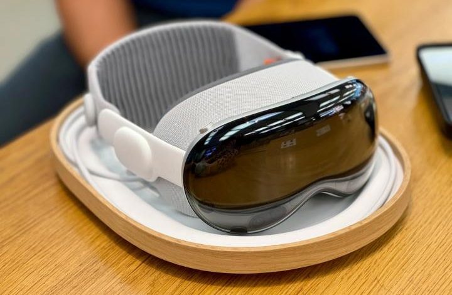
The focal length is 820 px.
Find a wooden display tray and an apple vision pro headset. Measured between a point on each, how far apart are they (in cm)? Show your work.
Wooden display tray: at (236, 255), depth ≈ 65.2 cm
Apple vision pro headset: at (230, 123), depth ≈ 64.1 cm
Offset across the image ≈ 10.4 cm
Depth offset = 65.2 - 64.1 = 1.1 cm
Distance = √(offset across the image² + depth offset²) = √(10.4² + 1.1²) = 10.5 cm
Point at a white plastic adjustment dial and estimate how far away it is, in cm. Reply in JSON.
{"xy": [134, 152], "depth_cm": 69.6}
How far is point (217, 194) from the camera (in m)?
0.655
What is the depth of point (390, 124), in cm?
86.2
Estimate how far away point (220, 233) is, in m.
0.684
